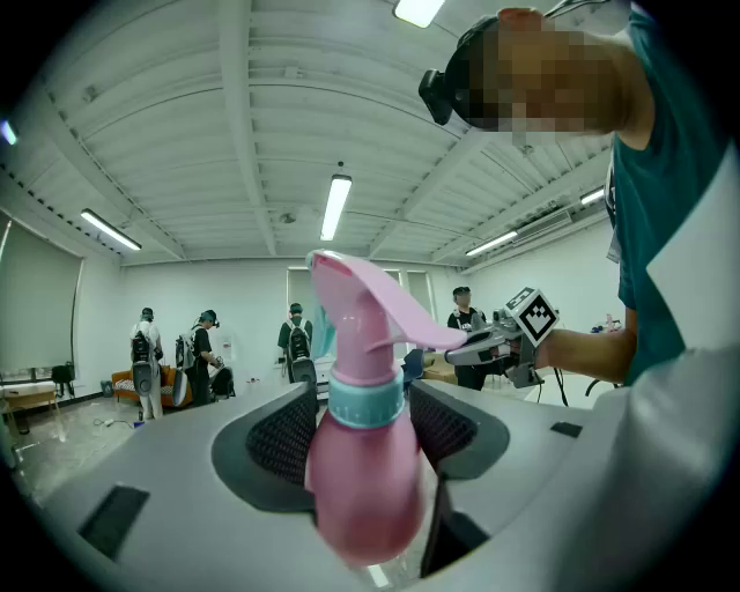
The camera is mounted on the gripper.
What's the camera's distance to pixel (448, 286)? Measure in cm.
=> 490.7cm or so.
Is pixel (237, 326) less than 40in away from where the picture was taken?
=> No
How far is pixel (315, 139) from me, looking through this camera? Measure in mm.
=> Looks like 1278mm.
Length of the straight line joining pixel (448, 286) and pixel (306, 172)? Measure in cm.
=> It comes to 457.3cm.
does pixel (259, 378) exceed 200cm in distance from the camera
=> Yes
